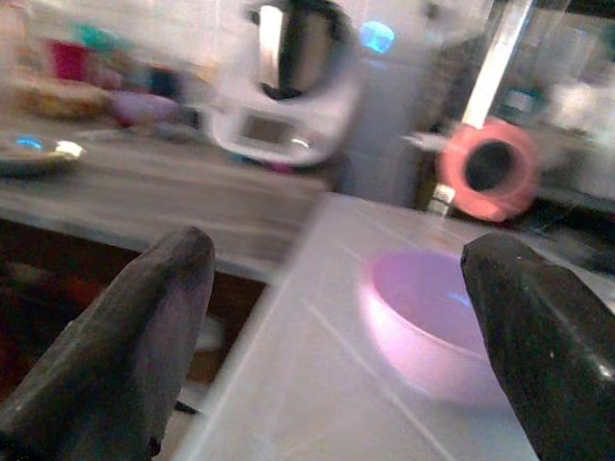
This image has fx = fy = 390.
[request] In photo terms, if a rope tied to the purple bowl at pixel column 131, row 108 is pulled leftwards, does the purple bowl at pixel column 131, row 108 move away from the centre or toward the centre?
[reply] away from the centre
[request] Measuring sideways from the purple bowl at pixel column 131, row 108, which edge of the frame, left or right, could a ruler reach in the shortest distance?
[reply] left
